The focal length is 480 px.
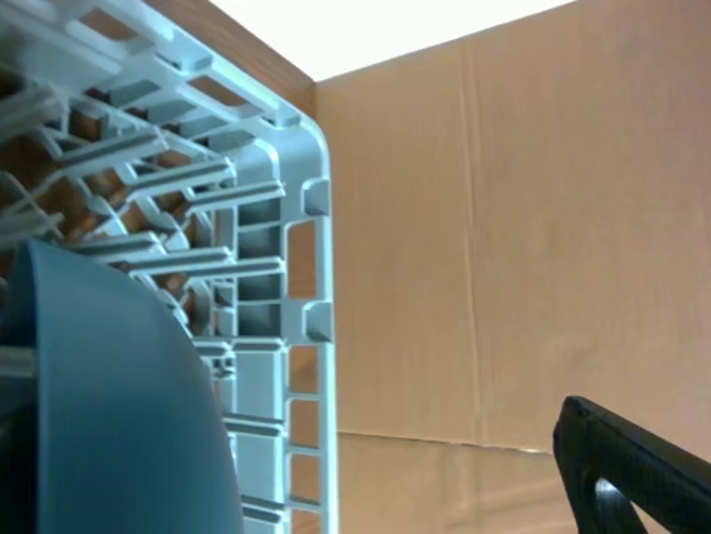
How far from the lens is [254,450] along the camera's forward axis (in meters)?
0.359

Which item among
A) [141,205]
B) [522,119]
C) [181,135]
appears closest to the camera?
[141,205]

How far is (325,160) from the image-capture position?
1.238 feet

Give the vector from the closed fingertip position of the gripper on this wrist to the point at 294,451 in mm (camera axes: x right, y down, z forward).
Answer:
(-37, 104, 262)

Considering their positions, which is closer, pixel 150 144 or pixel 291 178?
pixel 150 144

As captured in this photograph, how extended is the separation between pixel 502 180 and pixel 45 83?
394mm

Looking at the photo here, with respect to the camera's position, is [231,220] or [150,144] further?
[231,220]

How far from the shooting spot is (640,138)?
1.437 feet

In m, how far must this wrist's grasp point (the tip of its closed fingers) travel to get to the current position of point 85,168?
0.237

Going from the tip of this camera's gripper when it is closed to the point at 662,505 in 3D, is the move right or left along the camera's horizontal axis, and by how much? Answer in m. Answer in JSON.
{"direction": "right", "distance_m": 0.051}

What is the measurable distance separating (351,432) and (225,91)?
0.380 m

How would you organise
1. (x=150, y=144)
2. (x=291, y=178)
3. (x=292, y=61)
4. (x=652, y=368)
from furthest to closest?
(x=292, y=61), (x=652, y=368), (x=291, y=178), (x=150, y=144)

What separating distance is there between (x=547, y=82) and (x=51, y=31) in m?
0.422

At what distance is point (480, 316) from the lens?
48.6 centimetres

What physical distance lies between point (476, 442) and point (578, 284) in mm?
178

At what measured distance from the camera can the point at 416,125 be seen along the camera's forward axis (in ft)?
1.734

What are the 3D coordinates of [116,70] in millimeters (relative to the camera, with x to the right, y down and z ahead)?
(-130, -107, 249)

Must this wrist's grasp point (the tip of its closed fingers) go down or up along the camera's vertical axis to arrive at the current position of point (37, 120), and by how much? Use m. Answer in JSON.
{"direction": "up", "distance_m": 0.103}

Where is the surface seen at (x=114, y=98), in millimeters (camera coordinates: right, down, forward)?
(-144, -101, 273)

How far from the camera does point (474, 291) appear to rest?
1.605ft

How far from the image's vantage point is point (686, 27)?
0.430 m

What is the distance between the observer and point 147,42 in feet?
0.775

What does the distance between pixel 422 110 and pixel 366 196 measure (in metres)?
0.110

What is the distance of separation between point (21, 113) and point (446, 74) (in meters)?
0.421

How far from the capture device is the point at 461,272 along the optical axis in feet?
1.629

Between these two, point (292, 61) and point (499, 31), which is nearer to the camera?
point (499, 31)

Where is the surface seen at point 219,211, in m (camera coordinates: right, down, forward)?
(-0.109, -0.045, 0.379)
